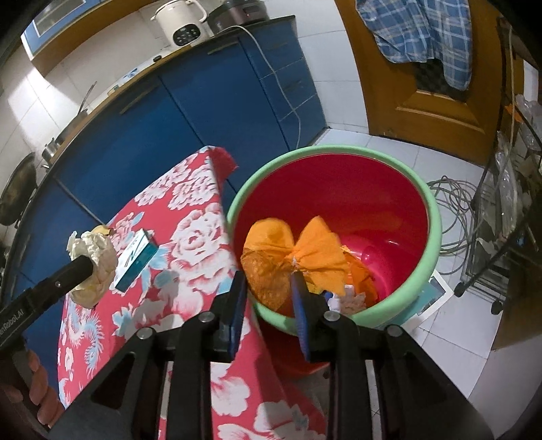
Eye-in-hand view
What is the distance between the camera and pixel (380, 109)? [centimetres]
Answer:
Looks like 85.1 cm.
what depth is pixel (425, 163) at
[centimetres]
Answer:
Close to 78.4 cm.
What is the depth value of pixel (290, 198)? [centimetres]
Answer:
I'd say 32.2 cm.
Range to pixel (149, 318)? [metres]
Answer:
Estimated at 0.190 m.
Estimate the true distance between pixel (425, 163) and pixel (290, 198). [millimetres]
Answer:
roughly 909 mm
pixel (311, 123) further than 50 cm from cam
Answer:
yes
